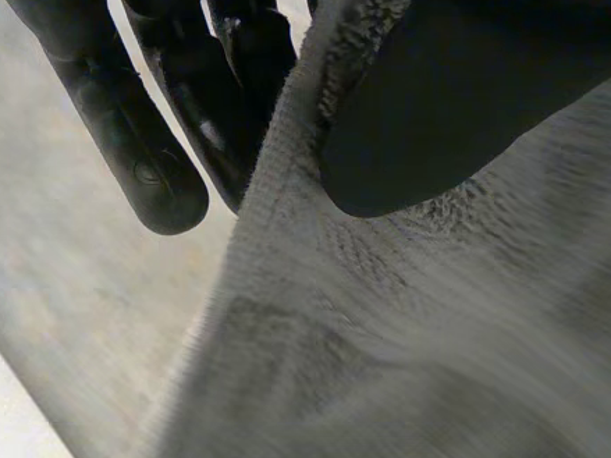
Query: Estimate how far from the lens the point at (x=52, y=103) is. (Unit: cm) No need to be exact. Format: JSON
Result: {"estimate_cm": 76}
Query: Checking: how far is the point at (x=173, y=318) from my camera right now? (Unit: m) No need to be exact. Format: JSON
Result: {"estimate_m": 0.63}
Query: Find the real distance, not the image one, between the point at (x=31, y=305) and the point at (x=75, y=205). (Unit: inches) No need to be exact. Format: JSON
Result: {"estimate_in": 5}
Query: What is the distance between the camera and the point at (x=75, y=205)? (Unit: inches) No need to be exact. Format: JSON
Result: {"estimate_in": 28}
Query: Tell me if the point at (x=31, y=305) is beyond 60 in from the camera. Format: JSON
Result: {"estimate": false}
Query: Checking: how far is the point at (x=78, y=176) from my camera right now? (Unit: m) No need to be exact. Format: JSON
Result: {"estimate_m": 0.72}
